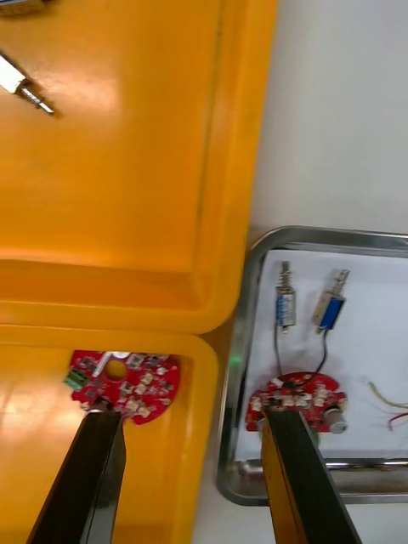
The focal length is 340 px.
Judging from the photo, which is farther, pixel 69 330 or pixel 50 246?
pixel 50 246

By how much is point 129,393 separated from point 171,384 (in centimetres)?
3.5

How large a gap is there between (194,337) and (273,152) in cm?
14.9

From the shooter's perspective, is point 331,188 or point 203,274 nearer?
point 203,274

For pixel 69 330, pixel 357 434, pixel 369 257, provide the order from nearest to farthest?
pixel 69 330 < pixel 369 257 < pixel 357 434

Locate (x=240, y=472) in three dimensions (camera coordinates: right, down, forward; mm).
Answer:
(43, 198, 314)

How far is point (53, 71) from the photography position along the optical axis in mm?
219

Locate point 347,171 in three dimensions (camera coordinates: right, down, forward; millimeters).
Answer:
(119, -73, 260)

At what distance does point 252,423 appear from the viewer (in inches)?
12.01

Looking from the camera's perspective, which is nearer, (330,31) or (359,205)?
(330,31)

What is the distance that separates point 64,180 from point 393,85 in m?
0.254

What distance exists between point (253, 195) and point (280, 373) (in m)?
0.160

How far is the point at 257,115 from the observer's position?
17.9cm

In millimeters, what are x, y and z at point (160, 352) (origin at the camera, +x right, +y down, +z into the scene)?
(-22, 55, 209)

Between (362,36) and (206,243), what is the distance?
18.6 cm

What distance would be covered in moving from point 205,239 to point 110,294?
0.249 ft

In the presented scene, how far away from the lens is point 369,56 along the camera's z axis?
24.1cm

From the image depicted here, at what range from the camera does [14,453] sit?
0.953 ft

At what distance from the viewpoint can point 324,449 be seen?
1.081 feet

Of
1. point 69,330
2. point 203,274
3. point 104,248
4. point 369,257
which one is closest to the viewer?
point 69,330

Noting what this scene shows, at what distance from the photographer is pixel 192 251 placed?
261 millimetres

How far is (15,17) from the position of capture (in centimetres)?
20.9

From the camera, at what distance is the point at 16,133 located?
227mm
